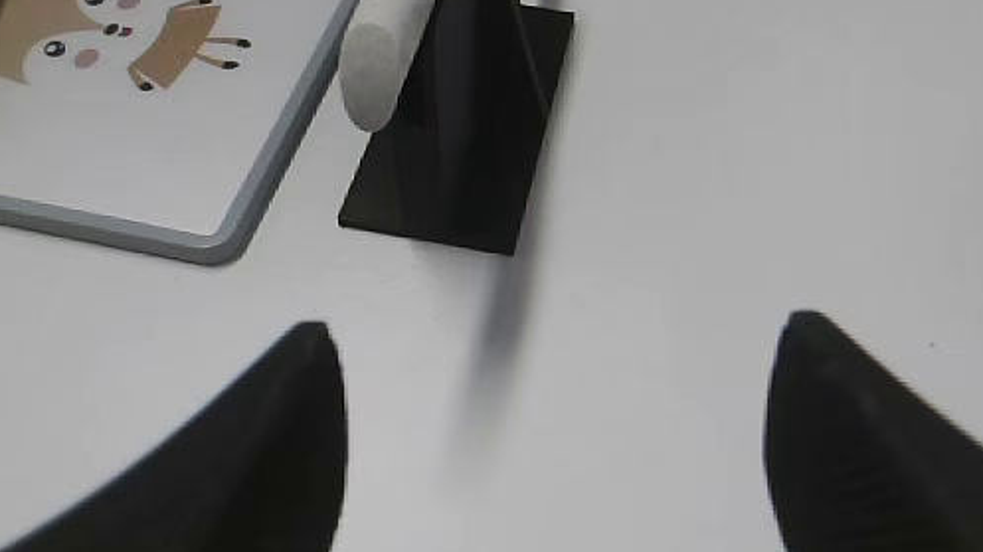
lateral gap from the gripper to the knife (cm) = left by 4.7
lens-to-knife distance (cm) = 28.7
